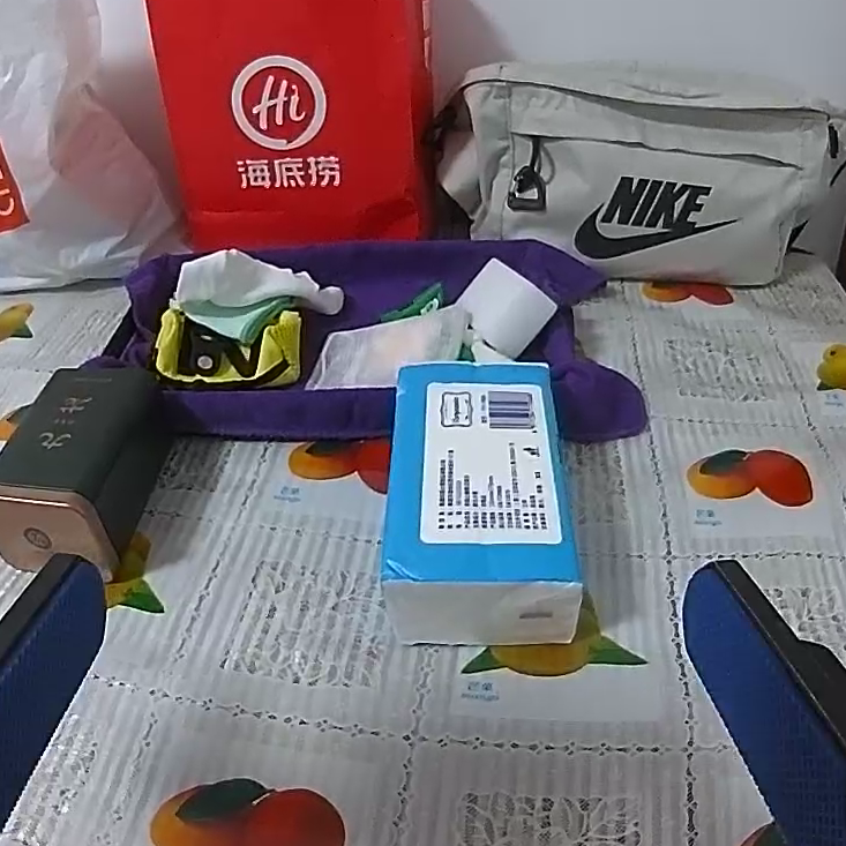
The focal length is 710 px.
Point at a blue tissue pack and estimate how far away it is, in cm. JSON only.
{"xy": [480, 558], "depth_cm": 30.1}
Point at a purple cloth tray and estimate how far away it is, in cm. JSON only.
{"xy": [596, 402], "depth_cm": 43.2}
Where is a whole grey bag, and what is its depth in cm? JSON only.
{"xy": [653, 172], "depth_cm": 54.9}
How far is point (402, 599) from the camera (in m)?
0.303
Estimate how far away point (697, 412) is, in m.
0.455
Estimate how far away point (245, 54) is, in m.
0.555
